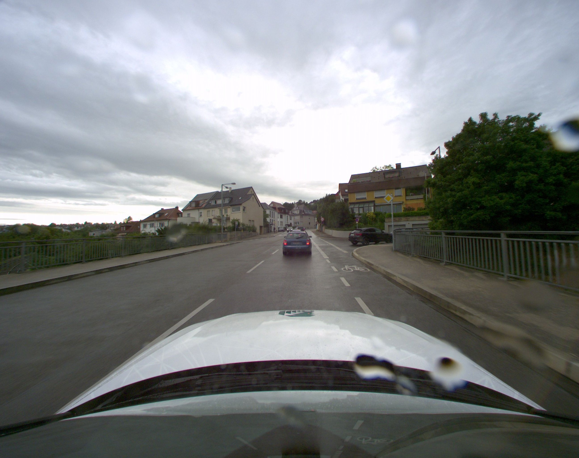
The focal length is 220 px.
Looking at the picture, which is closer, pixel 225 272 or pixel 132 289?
pixel 132 289

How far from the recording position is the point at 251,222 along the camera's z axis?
5076cm

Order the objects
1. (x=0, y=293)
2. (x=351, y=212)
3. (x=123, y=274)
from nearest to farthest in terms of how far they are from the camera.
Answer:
1. (x=0, y=293)
2. (x=123, y=274)
3. (x=351, y=212)

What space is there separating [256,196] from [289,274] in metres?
51.3

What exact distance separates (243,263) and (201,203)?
174 ft

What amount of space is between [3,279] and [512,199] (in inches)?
892

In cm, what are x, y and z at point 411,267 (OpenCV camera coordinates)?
(407, 134, 747)

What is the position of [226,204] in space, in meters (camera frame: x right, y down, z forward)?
(-16.21, -5.61, 52.49)

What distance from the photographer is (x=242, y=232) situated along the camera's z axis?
44.1 metres

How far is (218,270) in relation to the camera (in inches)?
333

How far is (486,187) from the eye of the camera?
1248 cm

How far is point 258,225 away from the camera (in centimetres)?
5300

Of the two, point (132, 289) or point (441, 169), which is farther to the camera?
point (441, 169)

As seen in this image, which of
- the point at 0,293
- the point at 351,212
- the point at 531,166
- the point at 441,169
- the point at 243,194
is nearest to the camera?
the point at 0,293

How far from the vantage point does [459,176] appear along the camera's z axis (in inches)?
533

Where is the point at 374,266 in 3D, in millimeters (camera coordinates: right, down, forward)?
(3072, 1455, 8182)

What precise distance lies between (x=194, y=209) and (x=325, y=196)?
111 feet

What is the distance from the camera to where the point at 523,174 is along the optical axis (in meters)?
11.6

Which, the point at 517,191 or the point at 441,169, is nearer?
the point at 517,191

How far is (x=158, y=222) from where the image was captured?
62563mm

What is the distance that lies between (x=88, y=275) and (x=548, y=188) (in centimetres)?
2153

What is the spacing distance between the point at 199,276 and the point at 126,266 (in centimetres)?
536

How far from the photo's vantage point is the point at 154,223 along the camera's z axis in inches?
2158
